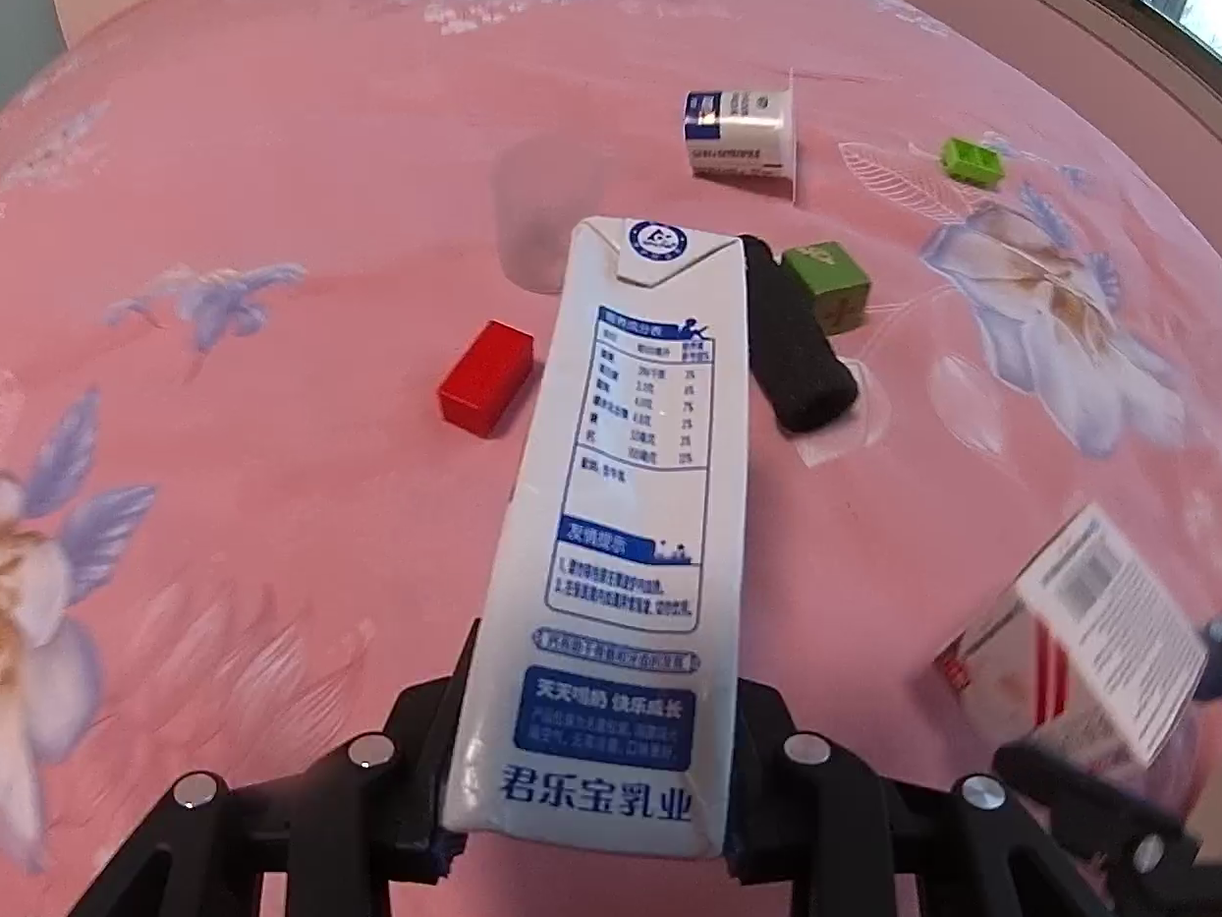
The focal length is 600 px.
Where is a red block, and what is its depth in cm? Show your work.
Pixel: (484, 377)
Edges: (455, 426), (519, 329)
Apparent size = √((519 − 455)² + (426 − 329)²) = 116 px
Actual size ≈ 4.5 cm
Distance from the camera = focal length × actual size / apparent size = 600 × 4.5 / 116 = 23.3 cm
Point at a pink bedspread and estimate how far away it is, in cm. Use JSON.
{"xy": [245, 130], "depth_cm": 35.1}
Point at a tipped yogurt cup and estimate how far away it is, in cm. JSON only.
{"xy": [740, 130], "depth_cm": 27.4}
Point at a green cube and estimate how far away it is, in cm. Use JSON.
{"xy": [830, 284], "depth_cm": 22.7}
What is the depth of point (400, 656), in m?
0.177
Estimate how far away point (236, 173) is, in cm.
31.6
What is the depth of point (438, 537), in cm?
19.7
